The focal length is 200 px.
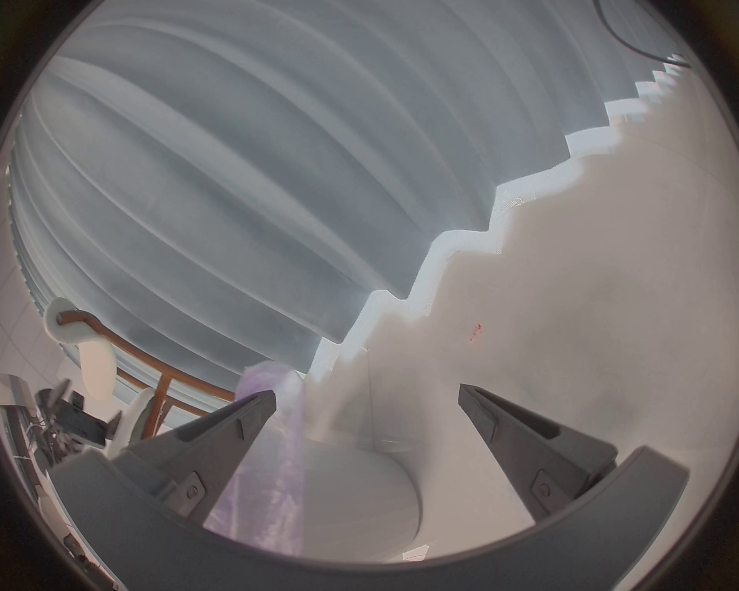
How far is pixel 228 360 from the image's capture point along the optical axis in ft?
1.888

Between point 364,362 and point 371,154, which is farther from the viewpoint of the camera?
point 364,362

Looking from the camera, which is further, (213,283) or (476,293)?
(213,283)

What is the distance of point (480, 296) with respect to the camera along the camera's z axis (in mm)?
307

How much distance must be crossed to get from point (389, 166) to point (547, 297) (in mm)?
324

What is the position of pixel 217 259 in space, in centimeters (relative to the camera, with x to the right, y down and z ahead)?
(-30.0, -7.0, 33.6)

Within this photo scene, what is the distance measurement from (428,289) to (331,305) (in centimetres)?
22.3

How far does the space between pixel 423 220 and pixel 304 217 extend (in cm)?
24.3

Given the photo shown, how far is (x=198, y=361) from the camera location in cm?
52.9

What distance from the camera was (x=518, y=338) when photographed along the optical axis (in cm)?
22.3

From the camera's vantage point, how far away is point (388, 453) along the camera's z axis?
0.905ft

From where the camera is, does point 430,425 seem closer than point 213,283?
Yes

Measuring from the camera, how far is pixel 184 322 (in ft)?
1.592

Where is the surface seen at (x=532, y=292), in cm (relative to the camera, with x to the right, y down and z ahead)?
(22.8, -0.4, 22.9)

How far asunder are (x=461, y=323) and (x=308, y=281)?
1.055 ft

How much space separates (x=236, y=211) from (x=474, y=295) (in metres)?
0.476

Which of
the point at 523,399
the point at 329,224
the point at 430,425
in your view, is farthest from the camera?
the point at 329,224

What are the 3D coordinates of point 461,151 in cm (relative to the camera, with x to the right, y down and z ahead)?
(15.3, -23.5, 26.6)

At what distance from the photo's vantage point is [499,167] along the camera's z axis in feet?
1.012

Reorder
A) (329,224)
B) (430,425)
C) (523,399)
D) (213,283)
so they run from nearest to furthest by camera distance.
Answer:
(523,399) < (430,425) < (329,224) < (213,283)

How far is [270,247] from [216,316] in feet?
0.826

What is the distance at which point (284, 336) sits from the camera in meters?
0.538

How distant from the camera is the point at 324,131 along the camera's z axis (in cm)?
27.9
